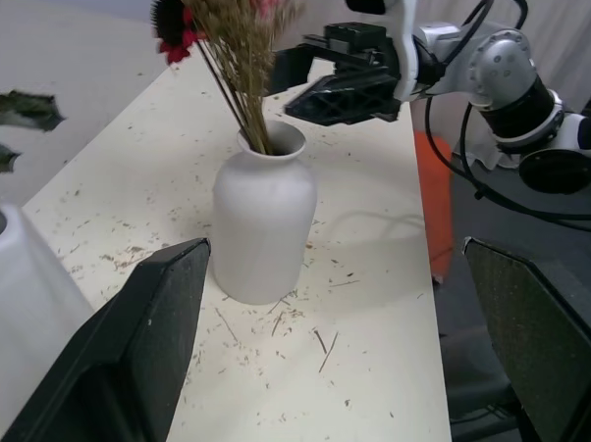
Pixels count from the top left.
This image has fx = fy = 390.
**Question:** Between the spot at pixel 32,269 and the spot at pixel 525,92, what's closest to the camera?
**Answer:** spot at pixel 32,269

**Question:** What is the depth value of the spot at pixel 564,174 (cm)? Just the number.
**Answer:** 34.6

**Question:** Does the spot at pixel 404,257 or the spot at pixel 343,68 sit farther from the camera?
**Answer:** spot at pixel 404,257

